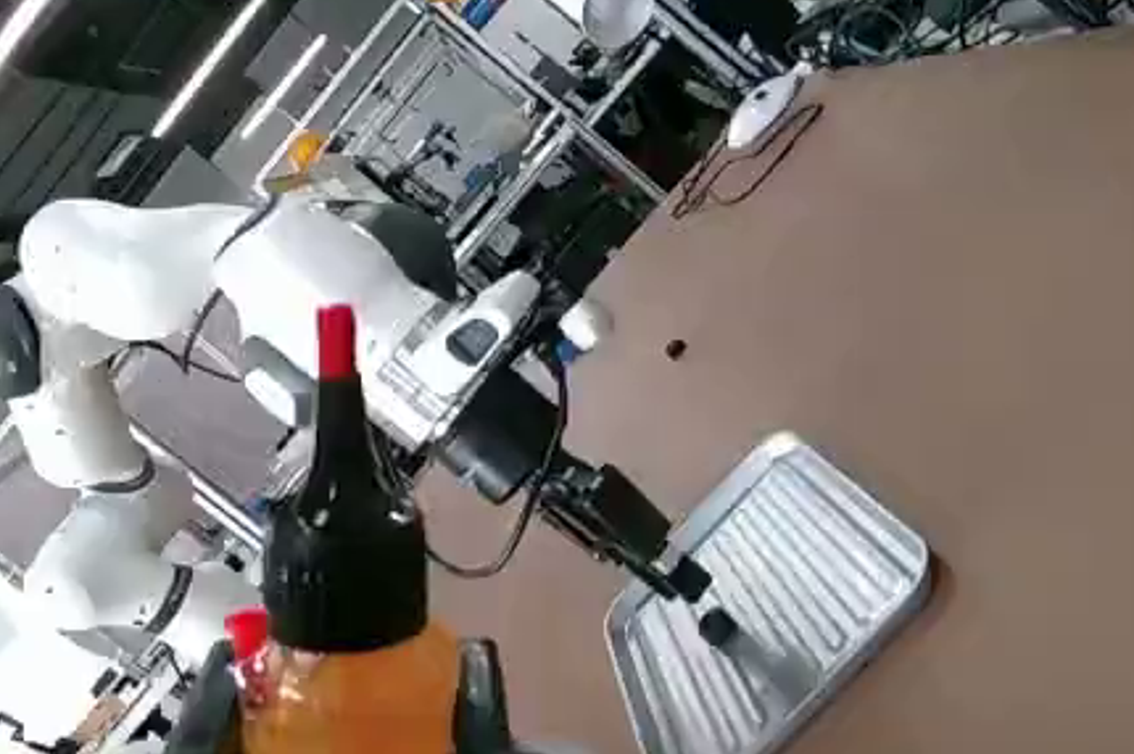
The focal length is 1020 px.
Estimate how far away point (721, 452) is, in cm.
83.2
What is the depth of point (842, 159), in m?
1.090
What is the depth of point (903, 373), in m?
0.673
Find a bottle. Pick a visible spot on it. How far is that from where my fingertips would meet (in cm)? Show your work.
Where the fingertips would meet: pixel (361, 681), depth ≈ 15.6 cm
Bottle: pixel (352, 702), depth ≈ 12.5 cm
Ahead = object depth − fingertip depth = 12.5 − 15.6 = -3.1 cm
Right of the fingertips ≈ 0.1 cm
Down from the fingertips ≈ -0.8 cm
Straight-line distance = √(ahead² + right² + down²) = √((-3.1)² + 0.1² + (-0.8)²) = 3.2 cm
